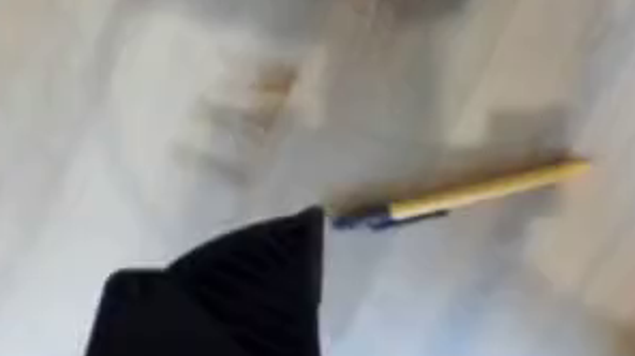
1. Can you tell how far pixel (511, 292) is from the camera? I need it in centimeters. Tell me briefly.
Looking through the camera, pixel (511, 292) is about 45.1 centimeters away.
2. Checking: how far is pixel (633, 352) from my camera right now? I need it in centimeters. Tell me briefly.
Pixel (633, 352) lies at roughly 45.7 centimeters from the camera.
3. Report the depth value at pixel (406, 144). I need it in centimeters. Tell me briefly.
Pixel (406, 144) appears at a camera distance of 44.0 centimeters.
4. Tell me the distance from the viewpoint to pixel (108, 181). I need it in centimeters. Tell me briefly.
Pixel (108, 181) has a depth from the camera of 44.1 centimeters.
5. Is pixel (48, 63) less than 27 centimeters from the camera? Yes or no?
no
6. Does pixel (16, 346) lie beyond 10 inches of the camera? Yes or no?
yes
